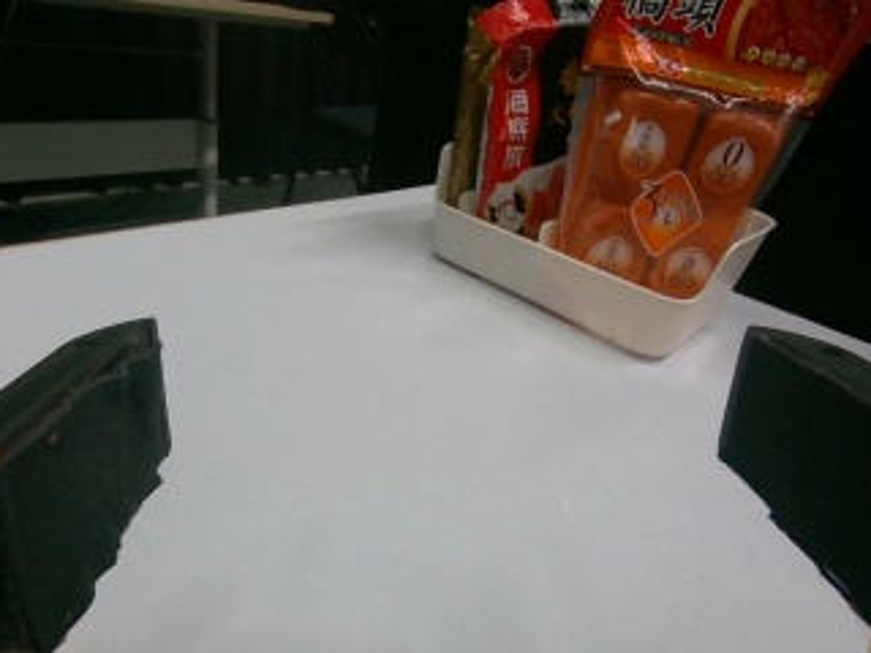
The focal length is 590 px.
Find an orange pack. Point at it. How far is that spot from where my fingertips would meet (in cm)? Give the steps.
Where the fingertips would meet: at (439, 366), depth ≈ 11.4 cm
Orange pack: at (711, 74), depth ≈ 35.1 cm
Ahead = object depth - fingertip depth = 35.1 - 11.4 = 23.7 cm
Right of the fingertips ≈ 18.3 cm
Down from the fingertips ≈ -15.9 cm
Total distance = √(ahead² + right² + down²) = √(23.7² + 18.3² + (-15.9)²) = 33.9 cm
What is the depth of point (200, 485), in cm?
25.5
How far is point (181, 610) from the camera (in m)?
0.205
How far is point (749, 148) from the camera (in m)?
0.348
